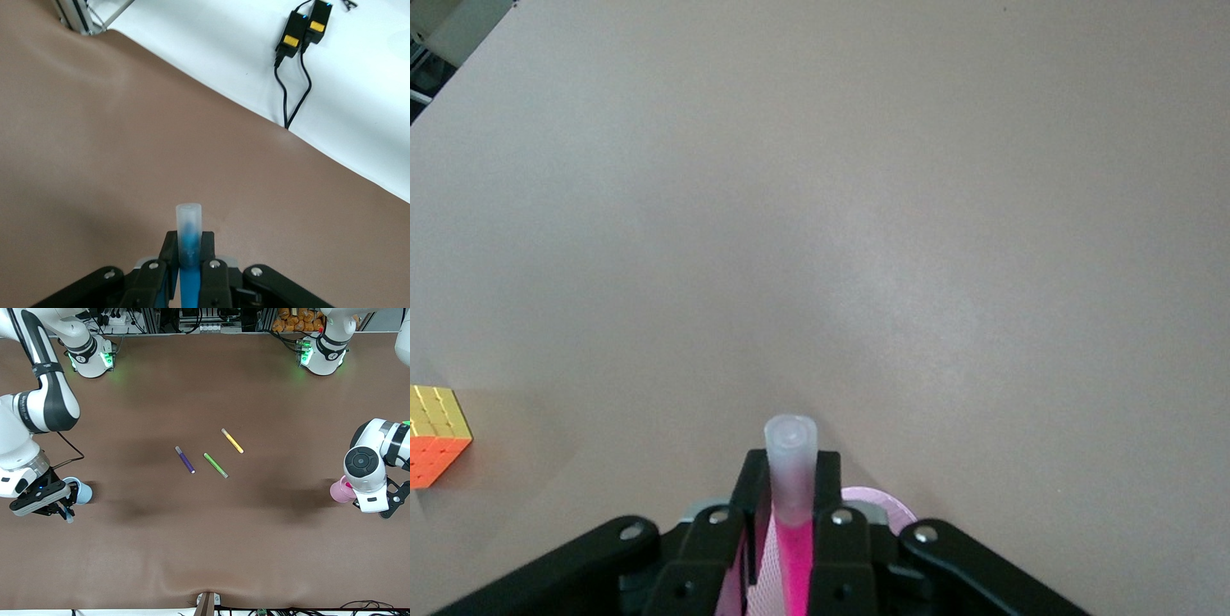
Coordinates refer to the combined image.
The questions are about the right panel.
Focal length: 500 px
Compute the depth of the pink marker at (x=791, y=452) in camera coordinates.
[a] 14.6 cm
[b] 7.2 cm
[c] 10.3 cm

[a]

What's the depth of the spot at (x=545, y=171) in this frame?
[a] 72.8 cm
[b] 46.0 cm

[b]

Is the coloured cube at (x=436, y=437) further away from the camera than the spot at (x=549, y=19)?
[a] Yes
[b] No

[b]

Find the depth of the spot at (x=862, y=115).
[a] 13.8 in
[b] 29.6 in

[a]

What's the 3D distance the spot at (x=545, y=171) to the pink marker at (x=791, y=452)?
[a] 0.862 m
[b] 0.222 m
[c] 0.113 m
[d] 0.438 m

[d]

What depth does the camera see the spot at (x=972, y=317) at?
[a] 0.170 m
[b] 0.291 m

[b]

